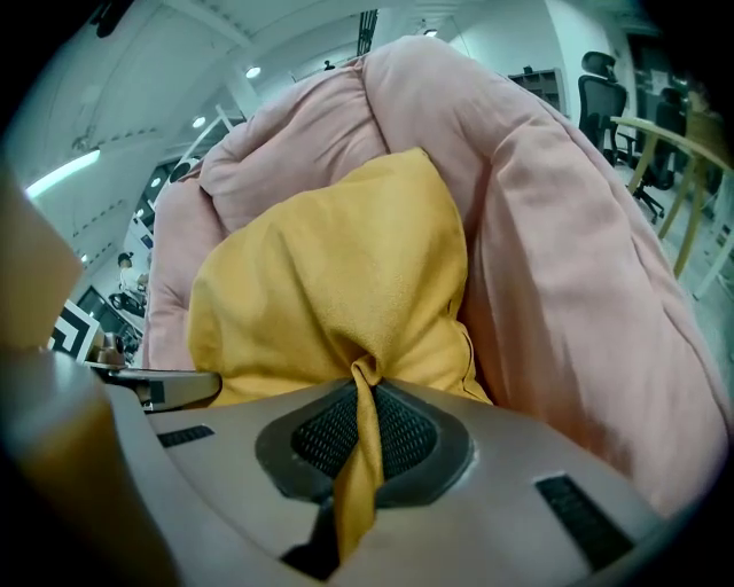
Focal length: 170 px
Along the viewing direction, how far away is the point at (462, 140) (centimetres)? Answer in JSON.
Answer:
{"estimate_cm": 13}
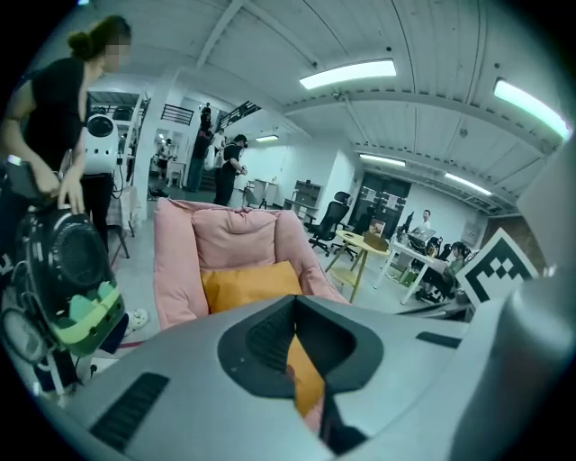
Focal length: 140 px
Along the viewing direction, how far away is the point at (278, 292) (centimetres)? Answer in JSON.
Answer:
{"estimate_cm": 42}
